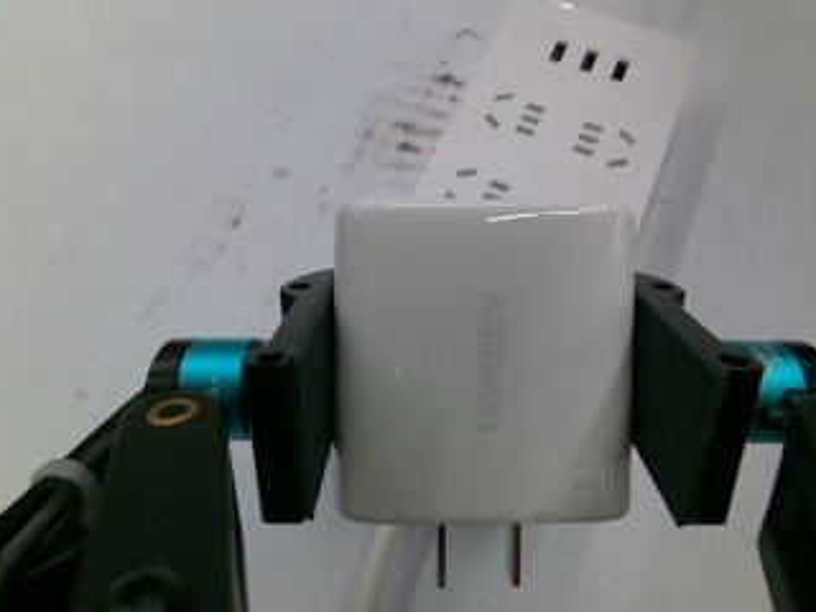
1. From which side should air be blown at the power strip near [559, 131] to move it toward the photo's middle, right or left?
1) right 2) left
1
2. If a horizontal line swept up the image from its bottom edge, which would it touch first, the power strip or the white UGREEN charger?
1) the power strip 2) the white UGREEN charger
2
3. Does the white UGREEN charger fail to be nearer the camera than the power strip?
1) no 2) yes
1
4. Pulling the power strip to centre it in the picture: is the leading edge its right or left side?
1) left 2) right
1
